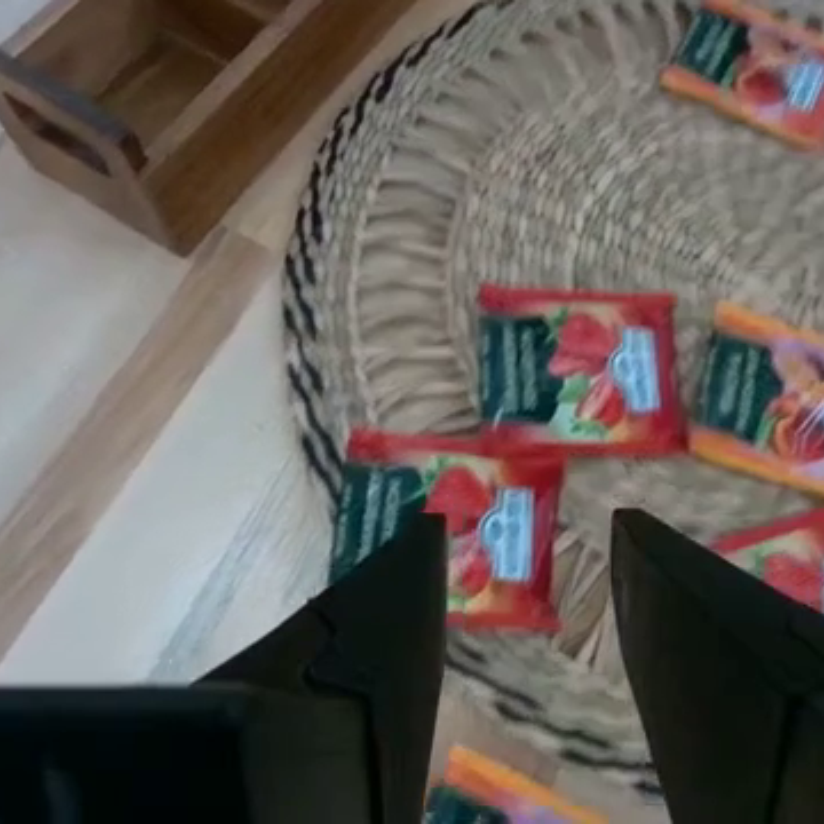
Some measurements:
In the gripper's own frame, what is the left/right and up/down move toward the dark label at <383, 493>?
Move the gripper 3.8 centimetres left and 5.3 centimetres down.

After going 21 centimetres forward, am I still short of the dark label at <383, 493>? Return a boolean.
False

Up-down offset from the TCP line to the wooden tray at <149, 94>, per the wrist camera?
Go 7.8 centimetres up.

